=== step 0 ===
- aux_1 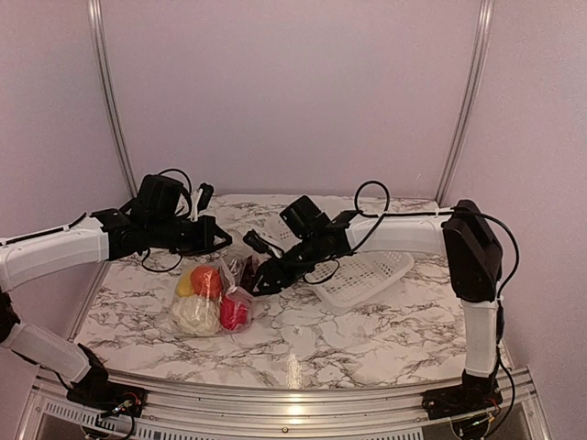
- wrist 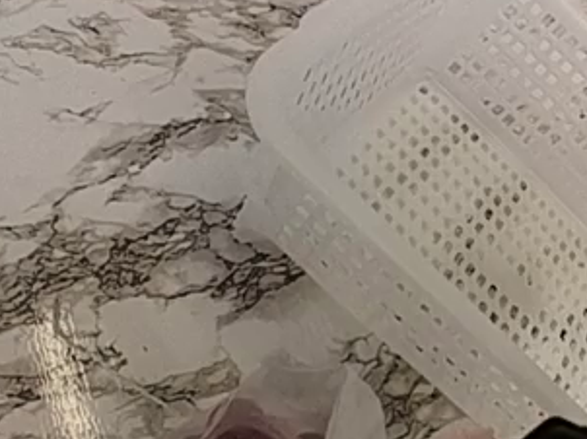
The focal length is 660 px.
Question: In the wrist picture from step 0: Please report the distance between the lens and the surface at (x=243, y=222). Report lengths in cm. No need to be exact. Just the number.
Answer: 34

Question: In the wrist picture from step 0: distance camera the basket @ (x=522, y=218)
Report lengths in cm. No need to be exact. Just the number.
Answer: 42

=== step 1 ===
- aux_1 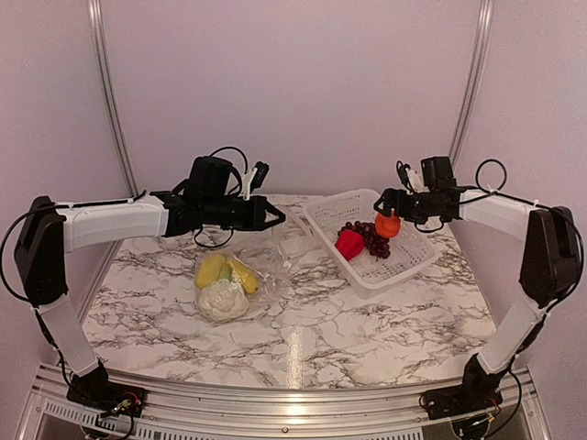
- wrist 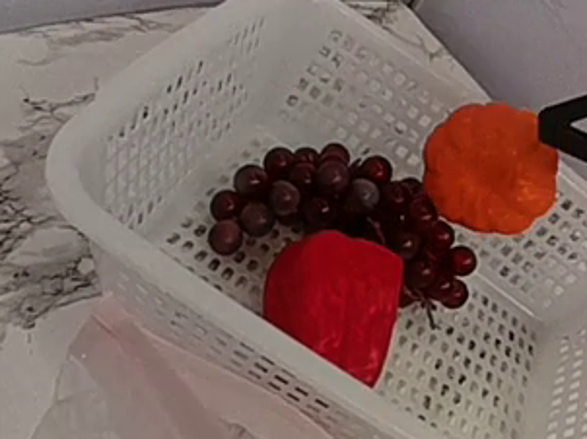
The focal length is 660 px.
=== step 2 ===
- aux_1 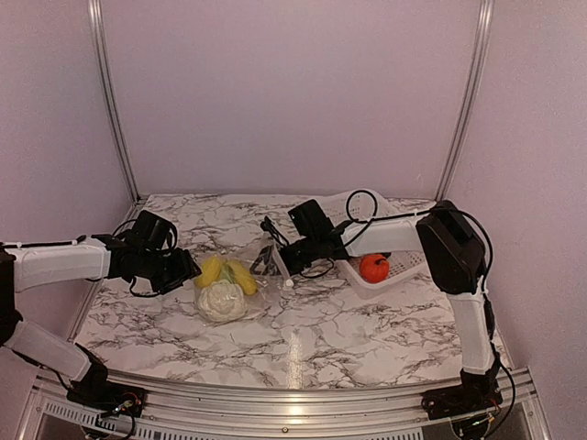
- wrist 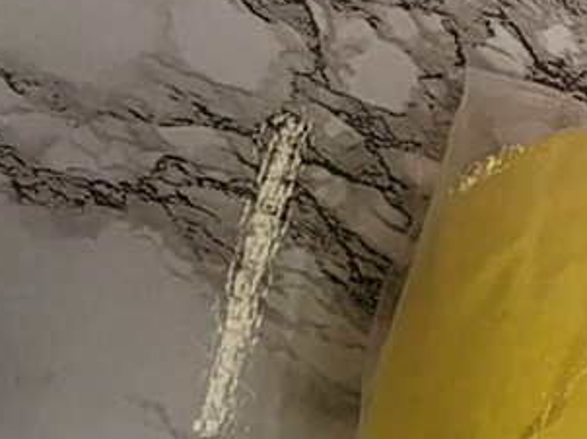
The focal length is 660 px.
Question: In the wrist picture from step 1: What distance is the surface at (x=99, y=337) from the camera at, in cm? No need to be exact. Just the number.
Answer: 32

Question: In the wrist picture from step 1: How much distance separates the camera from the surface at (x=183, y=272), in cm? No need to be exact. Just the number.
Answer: 25

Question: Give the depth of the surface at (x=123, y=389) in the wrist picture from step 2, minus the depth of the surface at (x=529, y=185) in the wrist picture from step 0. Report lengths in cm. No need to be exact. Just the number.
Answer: -29

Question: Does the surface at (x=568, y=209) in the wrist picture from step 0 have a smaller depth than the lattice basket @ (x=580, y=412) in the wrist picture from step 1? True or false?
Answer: false

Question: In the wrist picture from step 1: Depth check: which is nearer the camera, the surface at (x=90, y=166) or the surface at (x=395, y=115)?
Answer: surface at (x=90, y=166)

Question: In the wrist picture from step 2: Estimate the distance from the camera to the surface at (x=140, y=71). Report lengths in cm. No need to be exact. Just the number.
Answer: 16

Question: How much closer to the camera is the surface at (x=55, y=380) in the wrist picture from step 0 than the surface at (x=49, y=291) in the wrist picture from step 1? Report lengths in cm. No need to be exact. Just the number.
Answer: 7

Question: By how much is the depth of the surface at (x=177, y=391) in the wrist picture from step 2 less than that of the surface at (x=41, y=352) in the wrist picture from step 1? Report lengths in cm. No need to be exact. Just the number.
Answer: 16

